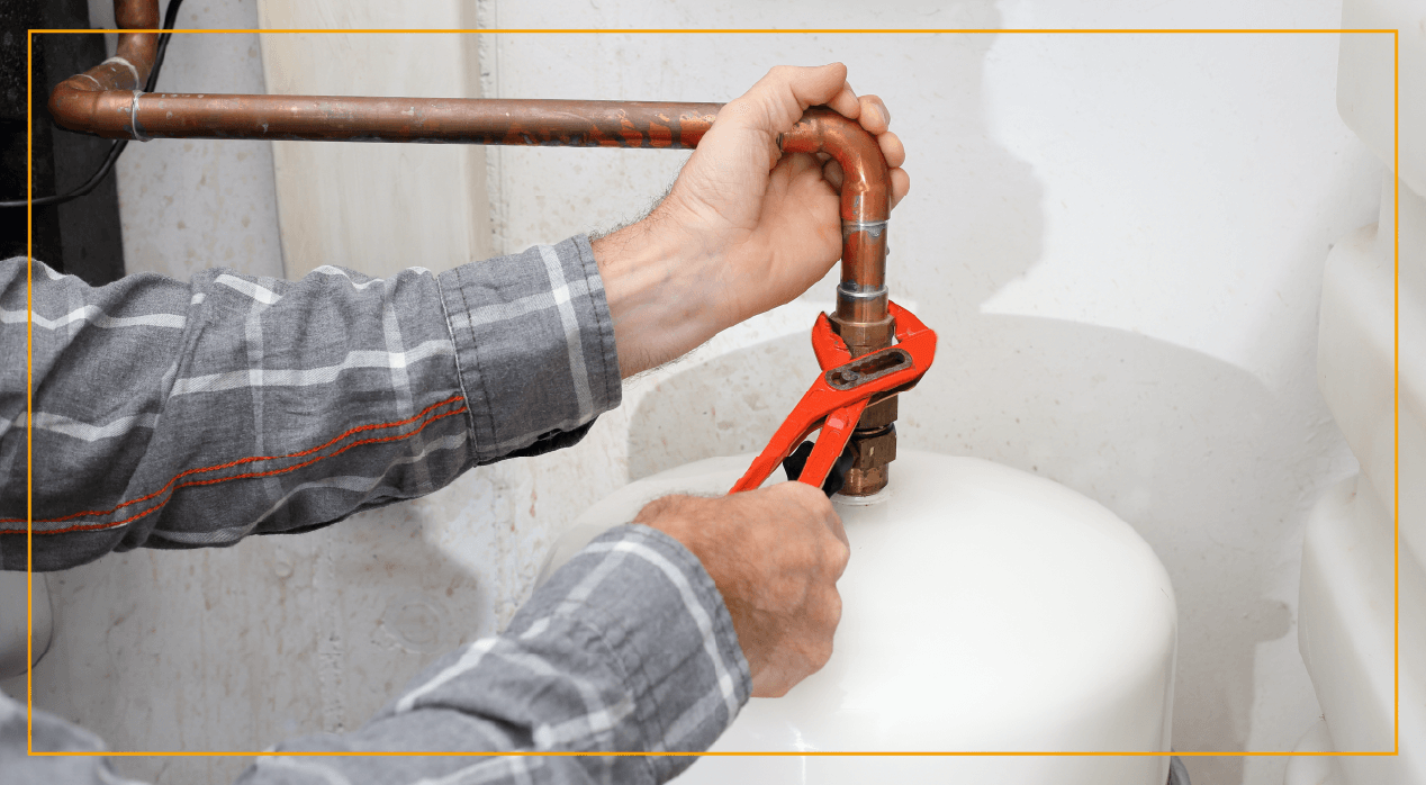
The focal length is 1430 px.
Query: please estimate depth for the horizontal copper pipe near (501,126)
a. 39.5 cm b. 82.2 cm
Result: b
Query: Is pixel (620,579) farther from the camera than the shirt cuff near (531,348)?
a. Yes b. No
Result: b
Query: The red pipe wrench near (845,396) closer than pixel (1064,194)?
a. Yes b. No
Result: a
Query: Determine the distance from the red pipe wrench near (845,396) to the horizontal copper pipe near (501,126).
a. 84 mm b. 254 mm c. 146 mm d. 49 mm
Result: b
